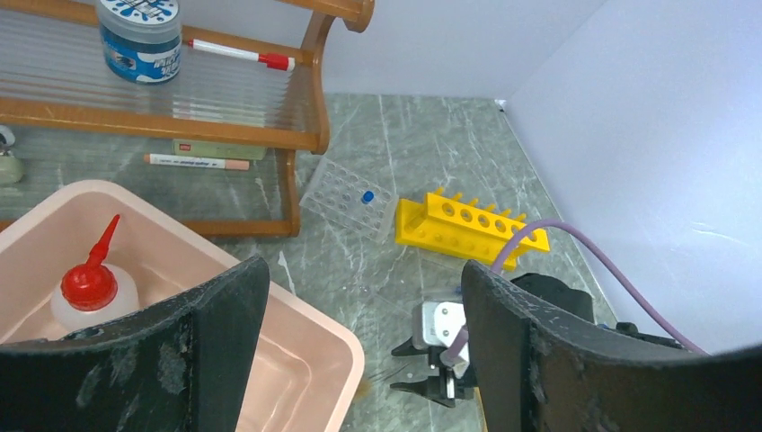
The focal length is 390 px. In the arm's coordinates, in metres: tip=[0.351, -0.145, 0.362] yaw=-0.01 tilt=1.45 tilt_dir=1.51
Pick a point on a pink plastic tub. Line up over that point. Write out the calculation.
Pink plastic tub: pixel (346, 351)
Where the gripper would land: (235, 387)
Gap right in the image ≈ 0.076 m
Gap up in the image ≈ 0.020 m
Image right, in the arm's axes = (cos(yaw), sin(yaw)) = (cos(-0.01), sin(-0.01)) = (1.000, -0.010)
Image up, in the arm's axes = (-sin(yaw), cos(yaw)) = (0.010, 1.000)
Move = gap right · image right + gap up · image up = 0.076 · (1.000, -0.010) + 0.020 · (0.010, 1.000) = (0.076, 0.019) m
Goal = tip + move = (0.351, -0.145) + (0.076, 0.019) = (0.427, -0.126) m
Distance to move = √(0.076² + 0.019²) = 0.078 m
Lined up before moving (within 0.02 m)? 0.078 ≥ 0.02, so no
